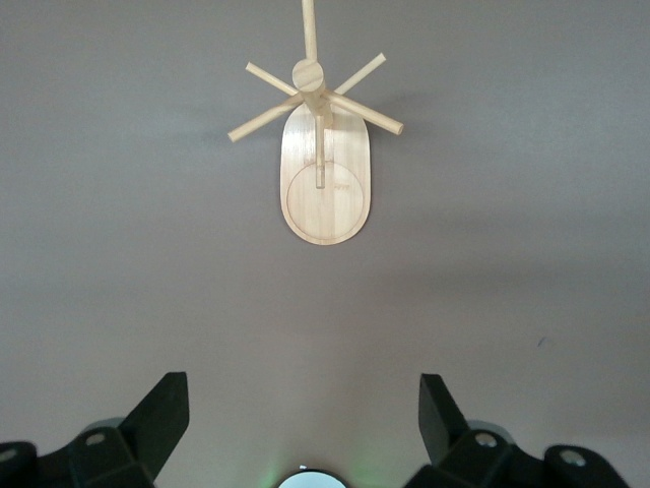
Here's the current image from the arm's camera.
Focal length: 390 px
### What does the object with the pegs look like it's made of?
It looks like it's made of light-coloured wood.

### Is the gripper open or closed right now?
The gripper is open, with its two fingers spread well apart.

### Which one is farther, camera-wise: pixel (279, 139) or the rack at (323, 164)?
Pixel (279, 139).

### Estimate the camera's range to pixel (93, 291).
65.6 cm.

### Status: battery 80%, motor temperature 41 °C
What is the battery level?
The battery level is 80%.

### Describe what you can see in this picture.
A light wooden stand with several pegs branching from a central post and an oval base sits on a plain grey surface, with two black gripper fingers at the bottom edge.

